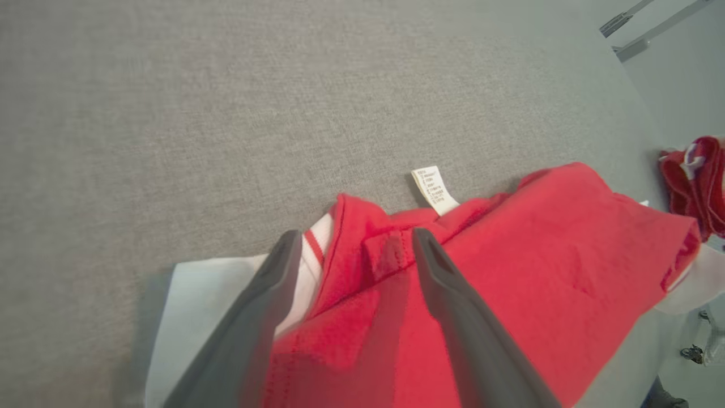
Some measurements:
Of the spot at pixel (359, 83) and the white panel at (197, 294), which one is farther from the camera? The spot at pixel (359, 83).
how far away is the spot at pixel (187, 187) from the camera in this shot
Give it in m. 0.113 meters.
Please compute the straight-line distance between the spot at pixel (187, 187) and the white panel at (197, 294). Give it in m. 0.043 meters.
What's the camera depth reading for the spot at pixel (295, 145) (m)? 0.138 meters.
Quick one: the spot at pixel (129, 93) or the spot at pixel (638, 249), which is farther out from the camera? The spot at pixel (638, 249).
